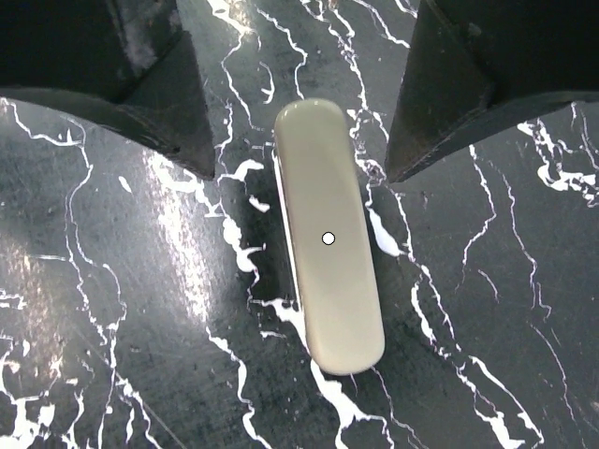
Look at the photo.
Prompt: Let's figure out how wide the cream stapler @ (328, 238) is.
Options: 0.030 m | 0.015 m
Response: 0.030 m

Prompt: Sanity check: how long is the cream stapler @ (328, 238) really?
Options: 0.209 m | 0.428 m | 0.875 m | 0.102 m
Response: 0.102 m

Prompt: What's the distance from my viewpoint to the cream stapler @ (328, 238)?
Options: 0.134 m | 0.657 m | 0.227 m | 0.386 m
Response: 0.134 m

